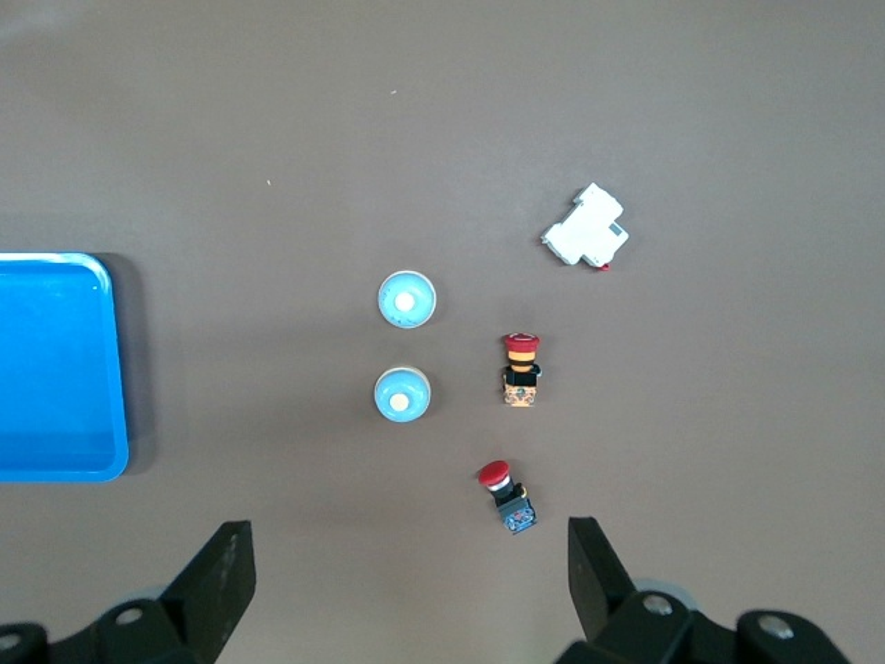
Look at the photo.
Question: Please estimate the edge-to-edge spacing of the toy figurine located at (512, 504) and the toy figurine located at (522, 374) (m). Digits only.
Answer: 0.071

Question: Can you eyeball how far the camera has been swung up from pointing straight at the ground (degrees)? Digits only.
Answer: 9

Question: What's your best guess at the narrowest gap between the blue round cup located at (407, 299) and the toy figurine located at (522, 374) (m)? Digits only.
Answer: 0.082

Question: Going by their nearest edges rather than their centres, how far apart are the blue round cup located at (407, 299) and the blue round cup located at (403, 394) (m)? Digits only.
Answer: 0.047

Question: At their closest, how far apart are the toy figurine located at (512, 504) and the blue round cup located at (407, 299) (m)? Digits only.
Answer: 0.182

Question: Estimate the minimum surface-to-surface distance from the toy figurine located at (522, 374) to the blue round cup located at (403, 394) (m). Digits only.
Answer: 0.082

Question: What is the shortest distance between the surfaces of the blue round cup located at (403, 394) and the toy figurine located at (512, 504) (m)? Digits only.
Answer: 0.101

